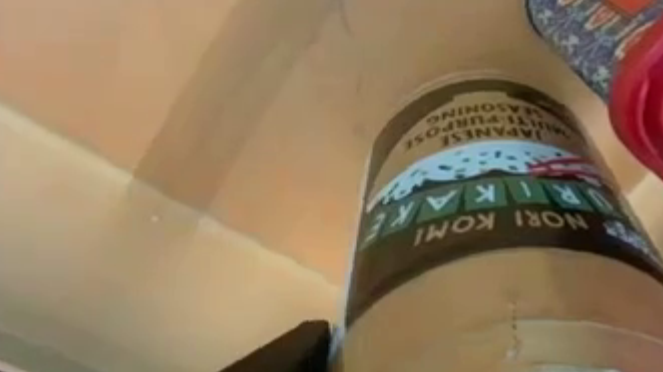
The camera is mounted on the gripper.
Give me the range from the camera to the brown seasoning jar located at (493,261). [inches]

~3.2 inches

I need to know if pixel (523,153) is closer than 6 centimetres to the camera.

No

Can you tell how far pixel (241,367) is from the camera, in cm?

~8.9 centimetres

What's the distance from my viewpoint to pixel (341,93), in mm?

~171 millimetres

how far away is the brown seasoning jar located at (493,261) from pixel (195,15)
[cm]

~11.0 centimetres

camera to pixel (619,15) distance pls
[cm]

~10.5 centimetres

